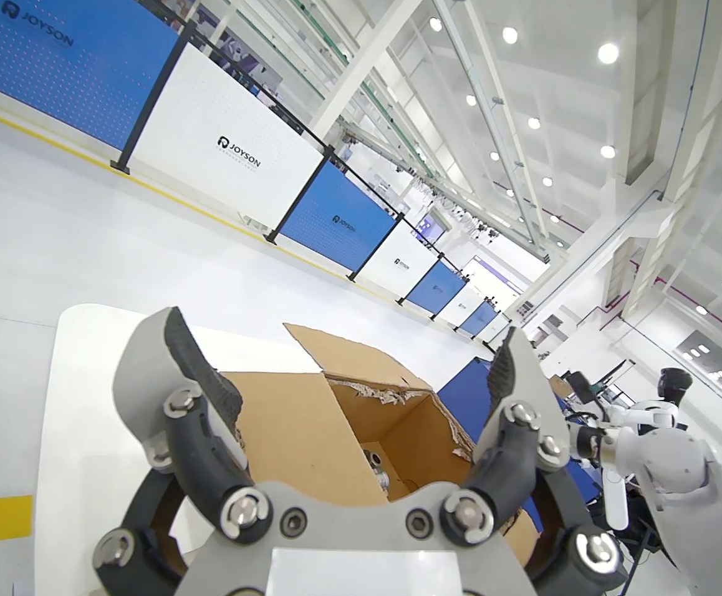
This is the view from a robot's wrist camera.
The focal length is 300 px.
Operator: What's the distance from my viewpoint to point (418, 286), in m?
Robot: 5.318 meters
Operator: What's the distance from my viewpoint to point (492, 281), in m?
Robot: 8.984 meters
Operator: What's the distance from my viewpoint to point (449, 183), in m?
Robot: 8.985 meters
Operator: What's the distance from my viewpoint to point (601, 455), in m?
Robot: 0.461 meters
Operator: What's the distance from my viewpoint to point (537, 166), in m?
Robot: 8.447 meters
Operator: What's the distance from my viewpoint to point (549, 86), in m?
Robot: 5.873 meters
